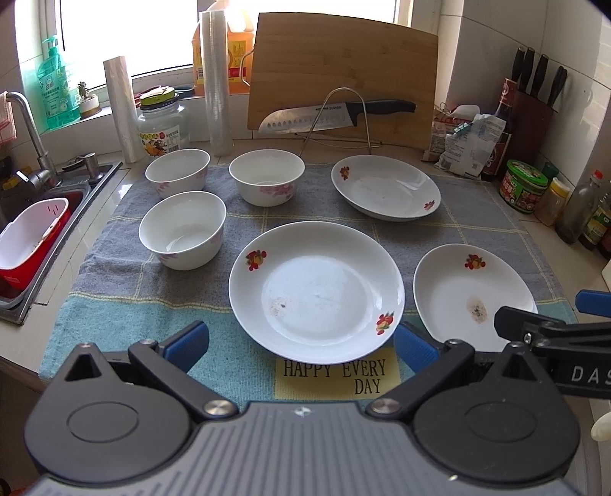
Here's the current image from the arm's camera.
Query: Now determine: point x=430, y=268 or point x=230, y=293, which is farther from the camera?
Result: Point x=430, y=268.
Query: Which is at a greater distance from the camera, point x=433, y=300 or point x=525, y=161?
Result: Point x=525, y=161.
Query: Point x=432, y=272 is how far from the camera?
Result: 32.3 cm.
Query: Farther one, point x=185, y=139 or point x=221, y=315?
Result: Point x=185, y=139.
